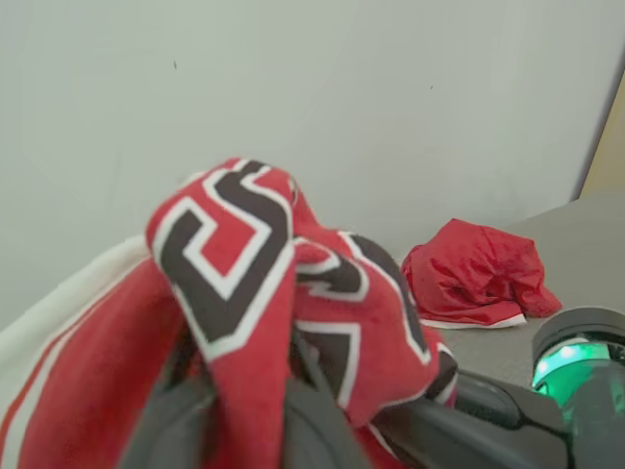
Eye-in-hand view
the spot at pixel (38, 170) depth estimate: 54.8cm
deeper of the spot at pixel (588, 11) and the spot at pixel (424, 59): The spot at pixel (588, 11)
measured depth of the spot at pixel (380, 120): 95.4cm
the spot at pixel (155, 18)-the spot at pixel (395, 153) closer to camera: The spot at pixel (155, 18)
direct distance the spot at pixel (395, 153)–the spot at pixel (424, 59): 17.4cm
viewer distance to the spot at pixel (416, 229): 117.0cm
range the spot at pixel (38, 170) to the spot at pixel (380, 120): 60.6cm
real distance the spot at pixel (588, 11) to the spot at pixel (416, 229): 72.5cm
